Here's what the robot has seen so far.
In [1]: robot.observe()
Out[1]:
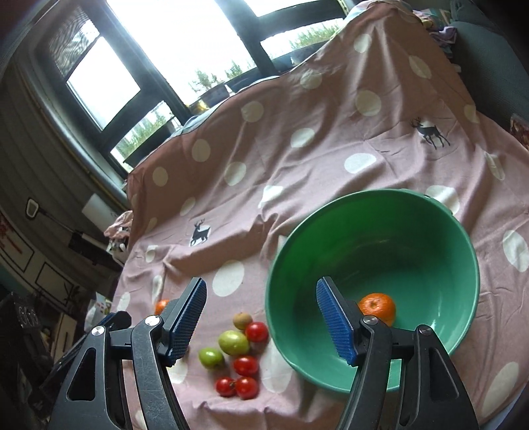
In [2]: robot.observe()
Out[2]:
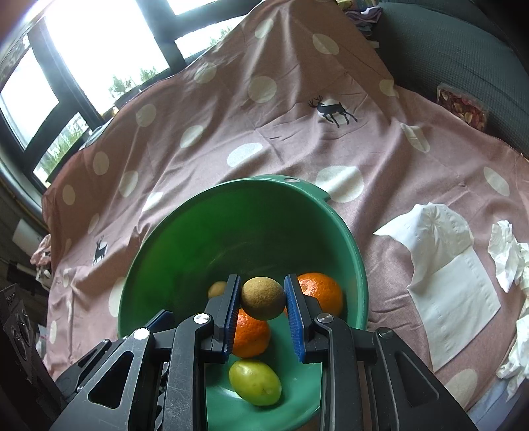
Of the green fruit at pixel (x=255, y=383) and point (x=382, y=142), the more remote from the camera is point (x=382, y=142).
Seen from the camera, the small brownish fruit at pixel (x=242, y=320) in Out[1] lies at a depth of 0.248 m.
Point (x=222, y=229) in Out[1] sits 0.432 m from the camera.
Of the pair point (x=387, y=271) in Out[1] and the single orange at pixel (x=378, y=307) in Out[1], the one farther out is point (x=387, y=271) in Out[1].
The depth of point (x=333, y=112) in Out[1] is 0.437 m.
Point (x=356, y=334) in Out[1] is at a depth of 0.066 m.
